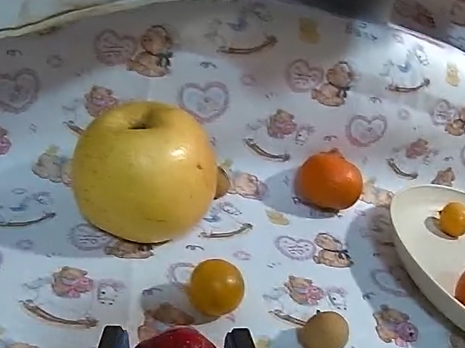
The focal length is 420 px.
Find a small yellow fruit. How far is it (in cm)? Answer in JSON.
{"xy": [217, 287], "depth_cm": 20.2}
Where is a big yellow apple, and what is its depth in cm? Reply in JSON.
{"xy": [145, 181], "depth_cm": 21.4}
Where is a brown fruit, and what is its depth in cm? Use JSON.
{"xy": [324, 333], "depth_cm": 18.7}
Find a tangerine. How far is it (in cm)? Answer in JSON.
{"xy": [329, 182], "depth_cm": 28.8}
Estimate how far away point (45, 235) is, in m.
0.25
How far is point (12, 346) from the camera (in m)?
0.18
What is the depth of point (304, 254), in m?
0.26
